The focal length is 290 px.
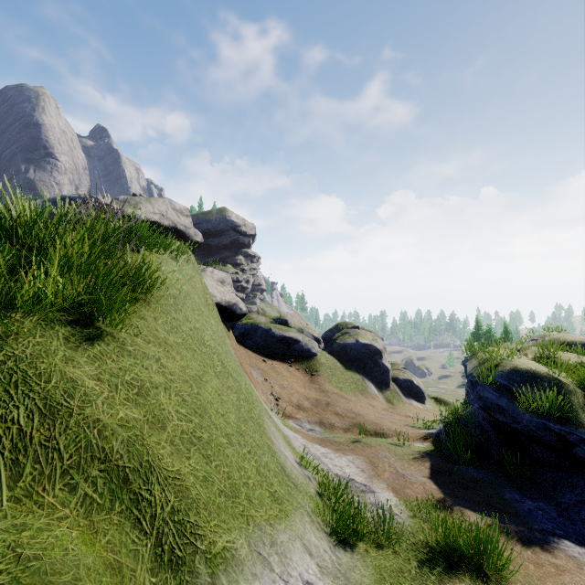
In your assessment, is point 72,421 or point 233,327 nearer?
point 72,421

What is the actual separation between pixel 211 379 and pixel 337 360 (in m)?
19.9

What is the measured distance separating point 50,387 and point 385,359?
26.5 metres

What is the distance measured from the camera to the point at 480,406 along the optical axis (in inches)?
349

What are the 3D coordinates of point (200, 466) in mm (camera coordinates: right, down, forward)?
(-1013, 1920, 3225)

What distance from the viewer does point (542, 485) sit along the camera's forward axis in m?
7.51

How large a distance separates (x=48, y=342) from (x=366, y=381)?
23844 mm

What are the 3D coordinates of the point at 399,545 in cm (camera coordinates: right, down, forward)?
(200, 470, 544)

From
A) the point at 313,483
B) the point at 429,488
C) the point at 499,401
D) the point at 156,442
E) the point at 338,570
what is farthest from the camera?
the point at 499,401

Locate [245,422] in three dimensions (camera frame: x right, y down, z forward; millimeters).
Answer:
(-837, 2317, 5203)

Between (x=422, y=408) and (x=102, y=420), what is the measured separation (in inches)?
1150

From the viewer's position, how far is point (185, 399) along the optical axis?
381 cm

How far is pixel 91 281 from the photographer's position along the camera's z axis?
3.97 metres

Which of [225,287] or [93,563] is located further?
[225,287]

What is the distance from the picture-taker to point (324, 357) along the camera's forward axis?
76.0 feet

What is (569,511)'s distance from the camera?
260 inches

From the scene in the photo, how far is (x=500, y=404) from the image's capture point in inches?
324

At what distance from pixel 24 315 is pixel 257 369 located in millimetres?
15899

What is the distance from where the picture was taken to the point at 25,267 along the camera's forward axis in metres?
3.73

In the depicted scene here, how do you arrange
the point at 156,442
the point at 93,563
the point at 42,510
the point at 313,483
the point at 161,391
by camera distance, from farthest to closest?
1. the point at 313,483
2. the point at 161,391
3. the point at 156,442
4. the point at 42,510
5. the point at 93,563

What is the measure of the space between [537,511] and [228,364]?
25.6 feet

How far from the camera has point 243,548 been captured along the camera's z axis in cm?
297

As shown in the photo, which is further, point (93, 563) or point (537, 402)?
point (537, 402)
